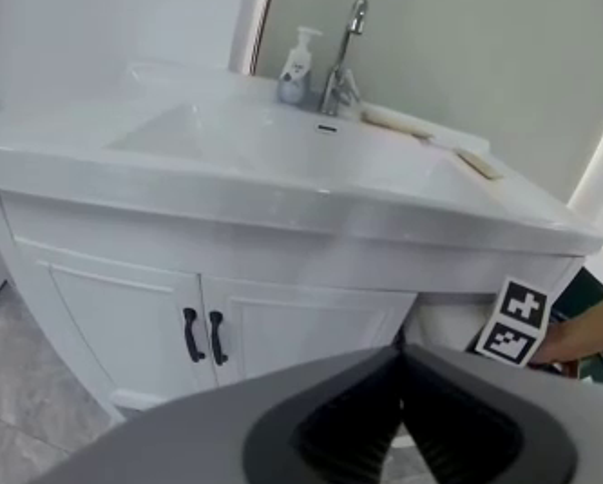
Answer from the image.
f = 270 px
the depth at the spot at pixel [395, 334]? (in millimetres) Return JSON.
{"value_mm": 414}
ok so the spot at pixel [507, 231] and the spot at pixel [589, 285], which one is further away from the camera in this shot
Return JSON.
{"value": "spot at pixel [589, 285]"}
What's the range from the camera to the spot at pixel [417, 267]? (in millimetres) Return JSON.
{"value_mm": 334}
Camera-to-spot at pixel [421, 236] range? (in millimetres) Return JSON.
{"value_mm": 286}
